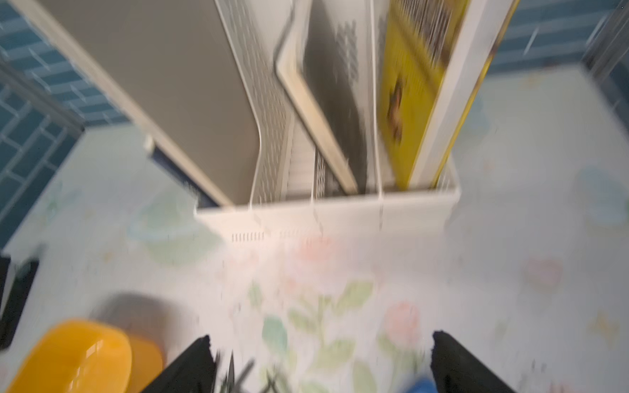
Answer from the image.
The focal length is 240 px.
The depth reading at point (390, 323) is 29.0 cm.
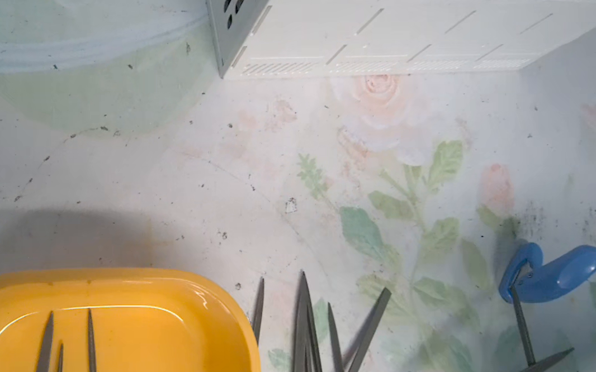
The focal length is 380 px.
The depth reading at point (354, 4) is 26.4 cm.
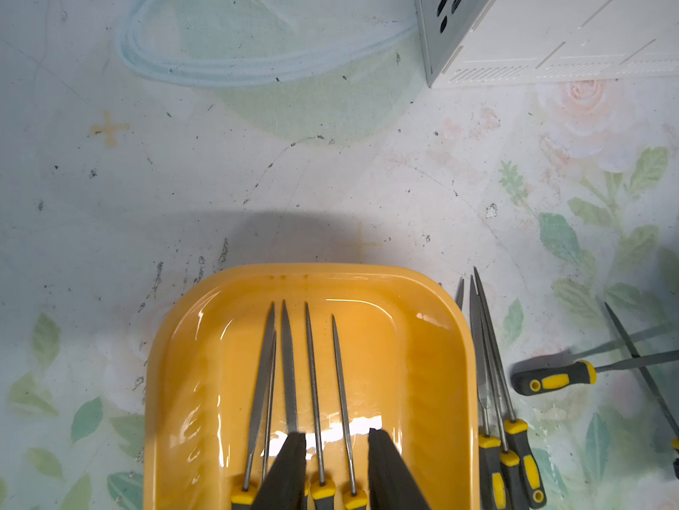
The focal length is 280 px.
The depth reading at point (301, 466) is 7.4 cm.
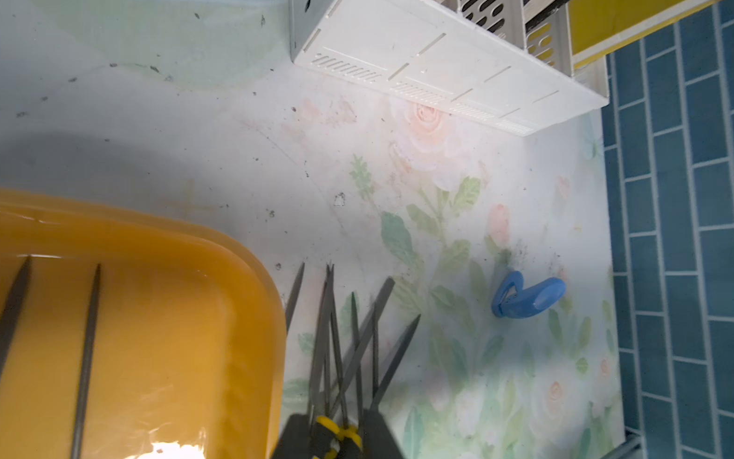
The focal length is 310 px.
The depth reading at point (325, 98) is 25.9 cm.
